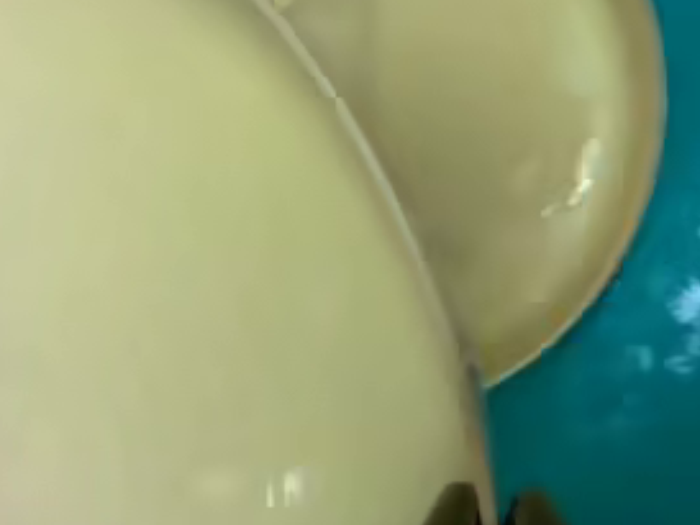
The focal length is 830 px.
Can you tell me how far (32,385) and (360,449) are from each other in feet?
0.181

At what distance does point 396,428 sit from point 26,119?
0.070 m

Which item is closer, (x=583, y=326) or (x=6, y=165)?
(x=6, y=165)

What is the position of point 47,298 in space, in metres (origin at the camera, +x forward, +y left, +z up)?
(0.132, 0.044, -0.005)

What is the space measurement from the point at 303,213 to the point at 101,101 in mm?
34

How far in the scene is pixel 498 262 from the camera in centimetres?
24.6

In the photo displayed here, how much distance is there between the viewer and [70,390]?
0.132 metres

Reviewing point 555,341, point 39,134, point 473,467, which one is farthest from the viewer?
point 555,341

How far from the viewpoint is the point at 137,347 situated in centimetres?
12.6

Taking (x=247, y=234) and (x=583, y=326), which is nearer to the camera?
(x=247, y=234)

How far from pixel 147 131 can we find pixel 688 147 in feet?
0.582

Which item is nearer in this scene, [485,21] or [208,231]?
[208,231]

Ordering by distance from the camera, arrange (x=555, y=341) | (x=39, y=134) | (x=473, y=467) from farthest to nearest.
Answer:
(x=555, y=341) → (x=39, y=134) → (x=473, y=467)

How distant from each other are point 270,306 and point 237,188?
0.055 ft

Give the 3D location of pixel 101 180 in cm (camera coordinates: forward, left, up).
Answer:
(12.5, 3.4, 1.2)

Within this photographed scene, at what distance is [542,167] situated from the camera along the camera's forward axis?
243 mm

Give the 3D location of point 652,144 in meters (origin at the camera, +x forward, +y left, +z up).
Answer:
(0.226, -0.086, 0.034)

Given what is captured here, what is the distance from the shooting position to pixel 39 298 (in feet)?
0.436

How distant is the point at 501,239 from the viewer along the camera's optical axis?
0.246 metres

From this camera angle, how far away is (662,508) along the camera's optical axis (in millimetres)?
227

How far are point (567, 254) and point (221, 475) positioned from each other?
0.146 meters

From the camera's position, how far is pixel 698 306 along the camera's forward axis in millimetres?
232

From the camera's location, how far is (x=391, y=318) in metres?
0.108
